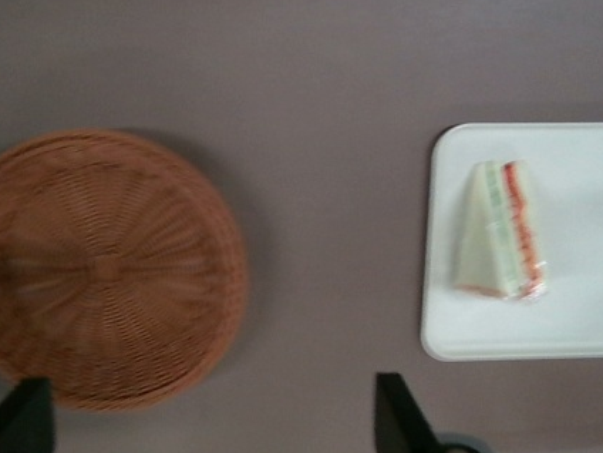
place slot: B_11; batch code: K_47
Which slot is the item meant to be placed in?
The item is meant to go in slot B_11.
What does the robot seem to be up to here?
It looks set to move the food item between the two containers, though no grasp has started yet.
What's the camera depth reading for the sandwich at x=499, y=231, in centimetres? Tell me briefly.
The depth is 58.8 centimeters.
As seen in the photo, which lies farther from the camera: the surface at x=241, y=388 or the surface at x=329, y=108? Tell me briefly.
Looks like the surface at x=241, y=388.
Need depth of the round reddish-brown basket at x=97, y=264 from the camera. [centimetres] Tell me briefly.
Around 57.6 centimeters.
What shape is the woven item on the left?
Round, like a disc
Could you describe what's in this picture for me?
A round woven wicker basket sits on the left of a plain grey-brown surface, and a white tray holding a wedge-shaped sandwich is on the right. Dark gripper parts poke in along the bottom edge. The basket looks empty.
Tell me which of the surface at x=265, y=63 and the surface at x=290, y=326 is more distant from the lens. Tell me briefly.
That would be the surface at x=290, y=326.
